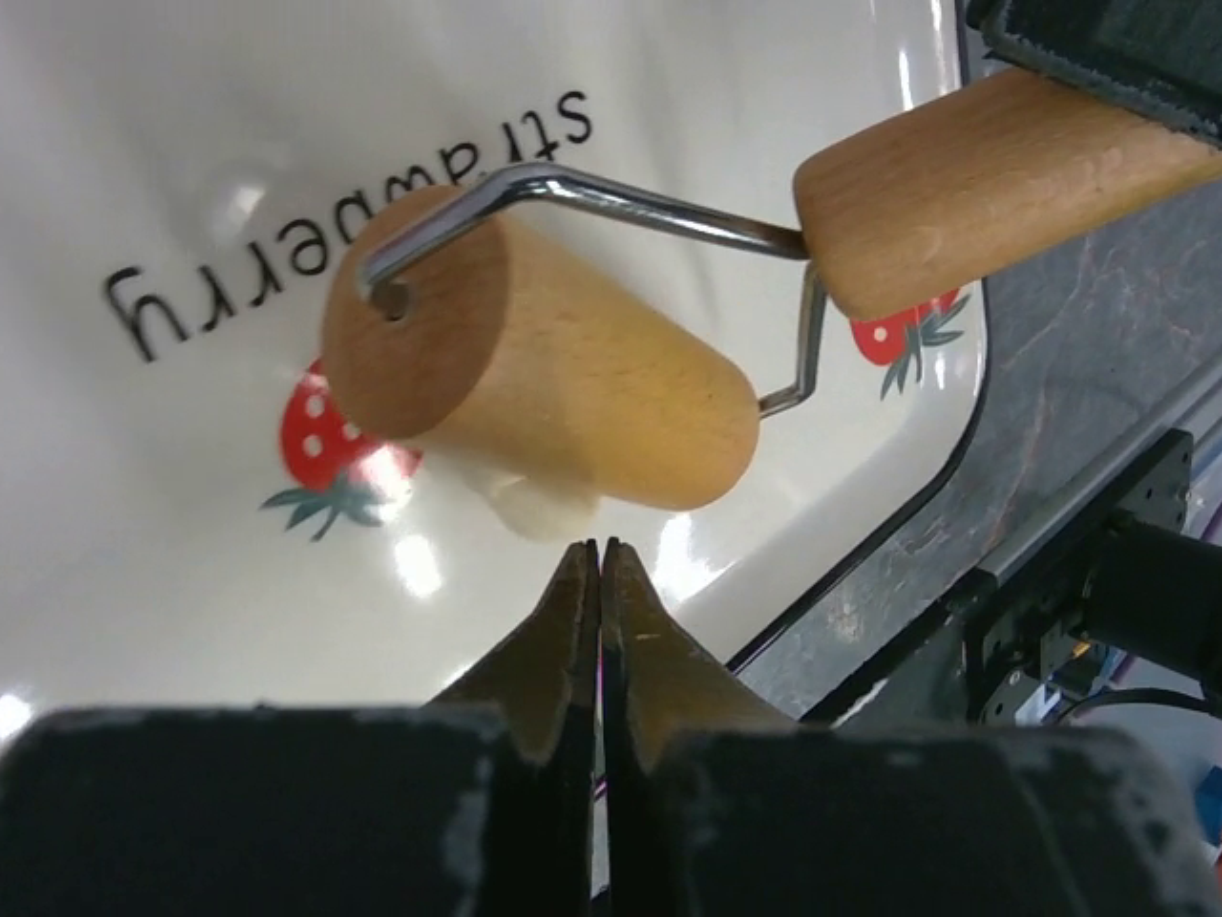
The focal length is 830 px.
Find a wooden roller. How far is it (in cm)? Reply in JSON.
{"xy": [529, 373], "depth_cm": 12.4}
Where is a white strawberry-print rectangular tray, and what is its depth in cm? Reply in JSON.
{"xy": [107, 526], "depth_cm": 15.3}
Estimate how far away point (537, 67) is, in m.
0.179
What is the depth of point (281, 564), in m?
0.174
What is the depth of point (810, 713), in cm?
31.4
